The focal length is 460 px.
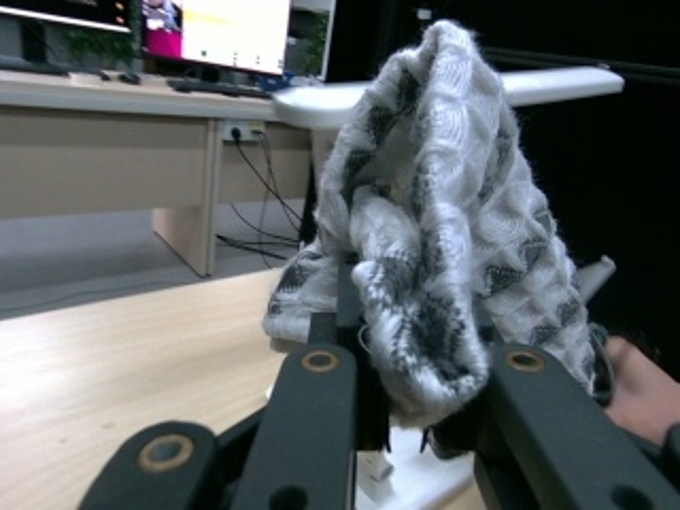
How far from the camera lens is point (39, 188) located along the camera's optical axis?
1.482 meters

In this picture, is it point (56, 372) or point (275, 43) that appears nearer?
point (56, 372)

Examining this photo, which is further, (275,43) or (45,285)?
(275,43)

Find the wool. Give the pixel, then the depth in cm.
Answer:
(438,245), 7.9 cm

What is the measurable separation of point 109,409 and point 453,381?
0.420 metres

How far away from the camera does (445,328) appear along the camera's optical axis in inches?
2.93

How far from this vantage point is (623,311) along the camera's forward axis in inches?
46.66

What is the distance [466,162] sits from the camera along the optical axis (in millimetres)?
85

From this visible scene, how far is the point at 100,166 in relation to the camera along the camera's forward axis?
1568mm

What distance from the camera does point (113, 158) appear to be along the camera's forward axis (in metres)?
1.582

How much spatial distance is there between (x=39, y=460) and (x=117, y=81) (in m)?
1.621

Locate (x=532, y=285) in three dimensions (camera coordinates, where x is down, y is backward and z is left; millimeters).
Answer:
(7, -102, -43)

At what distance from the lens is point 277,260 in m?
2.255

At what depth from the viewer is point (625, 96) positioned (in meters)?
1.129

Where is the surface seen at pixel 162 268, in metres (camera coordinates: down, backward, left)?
(0.060, -2.024, 0.766)

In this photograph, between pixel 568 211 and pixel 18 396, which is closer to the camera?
pixel 18 396

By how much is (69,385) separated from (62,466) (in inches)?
3.70

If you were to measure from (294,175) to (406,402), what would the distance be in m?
2.023
